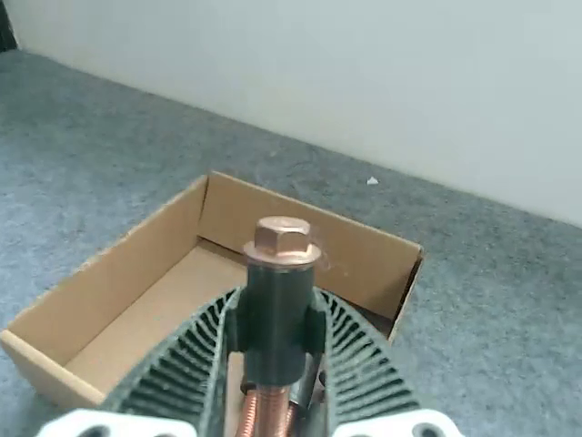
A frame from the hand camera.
pixel (27,227)/pixel (465,146) closer to camera - Pixel (27,227)
foreground pick, pixel (287,52) vs pixel (244,212) - Pixel (244,212)
pixel (261,161) distance from viewpoint - 396 mm
line length pixel (287,52) to pixel (261,158) - 102 mm
pixel (261,158) range from camera - 401 mm
d(pixel (261,161), pixel (27,227)) - 198 mm
